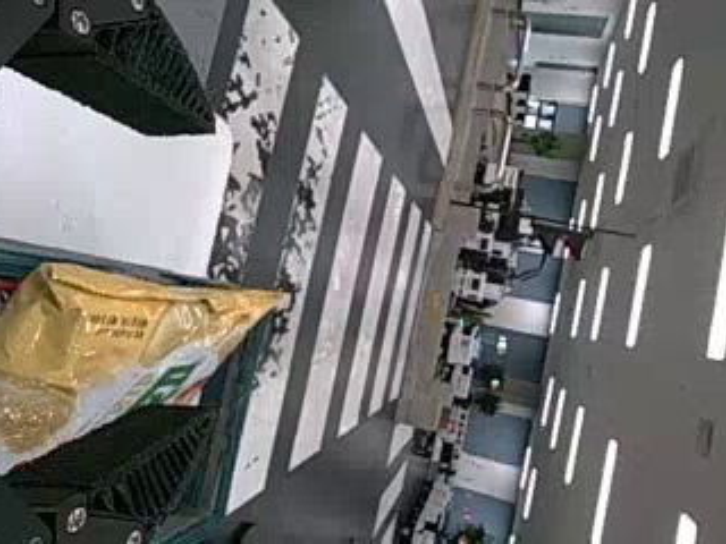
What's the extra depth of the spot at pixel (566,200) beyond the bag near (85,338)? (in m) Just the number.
13.20
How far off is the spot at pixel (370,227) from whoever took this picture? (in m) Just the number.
3.84
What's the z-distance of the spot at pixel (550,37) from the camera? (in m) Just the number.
13.04
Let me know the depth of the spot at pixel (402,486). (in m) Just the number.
8.47
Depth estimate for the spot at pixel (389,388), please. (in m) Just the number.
5.70
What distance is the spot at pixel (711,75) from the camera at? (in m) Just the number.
4.76
